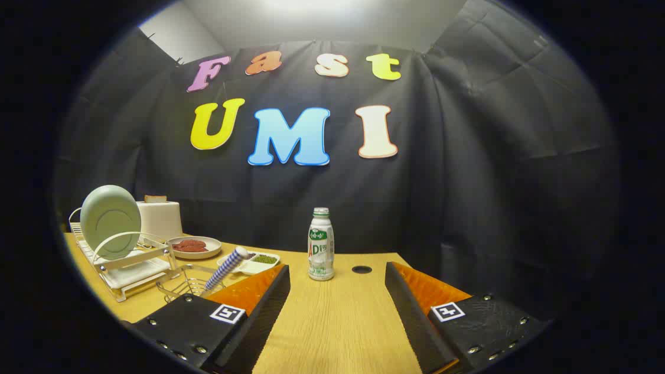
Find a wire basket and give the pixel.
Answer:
(185, 285)

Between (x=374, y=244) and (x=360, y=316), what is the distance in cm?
48.9

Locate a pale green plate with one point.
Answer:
(110, 221)

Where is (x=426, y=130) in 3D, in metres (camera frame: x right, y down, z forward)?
(0.407, -0.289, 0.746)

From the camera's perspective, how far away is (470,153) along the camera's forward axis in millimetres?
554

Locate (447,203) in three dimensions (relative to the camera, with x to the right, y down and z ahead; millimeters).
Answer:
(437, 70, 639)

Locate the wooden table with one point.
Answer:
(335, 337)

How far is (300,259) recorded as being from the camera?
0.51 meters

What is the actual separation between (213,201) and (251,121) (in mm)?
438

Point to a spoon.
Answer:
(224, 267)

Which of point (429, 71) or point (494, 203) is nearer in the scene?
point (494, 203)

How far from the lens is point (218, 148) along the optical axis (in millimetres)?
758

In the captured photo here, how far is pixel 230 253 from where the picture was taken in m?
0.51

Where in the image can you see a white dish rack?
(129, 269)

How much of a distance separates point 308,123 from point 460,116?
64.2 cm

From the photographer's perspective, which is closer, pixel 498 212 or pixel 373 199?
pixel 498 212

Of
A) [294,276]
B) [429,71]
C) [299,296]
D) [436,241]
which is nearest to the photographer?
[299,296]

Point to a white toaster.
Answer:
(160, 218)

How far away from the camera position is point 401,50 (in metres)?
0.85

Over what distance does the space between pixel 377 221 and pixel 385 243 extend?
10.7 cm

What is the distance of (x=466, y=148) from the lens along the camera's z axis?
1.892 feet

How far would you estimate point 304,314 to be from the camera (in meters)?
0.24

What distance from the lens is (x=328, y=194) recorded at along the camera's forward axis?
0.74 meters
